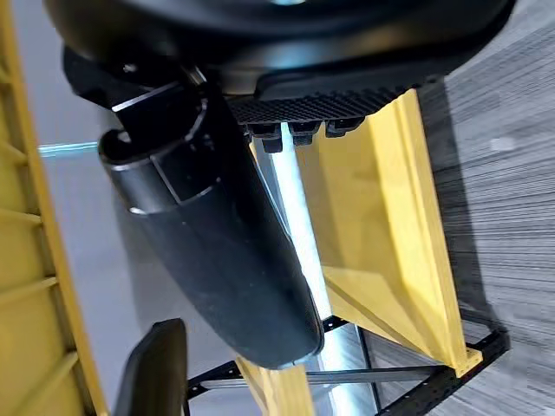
**I'm trying to figure out if the spot at pixel (213, 271) or the spot at pixel (500, 320) is closer to the camera. Which?**
spot at pixel (213, 271)

**What distance separates the spot at pixel (216, 238) from the camera, in cm? Digits only.**
6.1

**Which is more close to camera, the spot at pixel (275, 313) or the spot at pixel (349, 276)?**
spot at pixel (275, 313)

**Distance, the spot at pixel (275, 313) to the spot at pixel (213, 271), in cm? Digits only.**
2.5

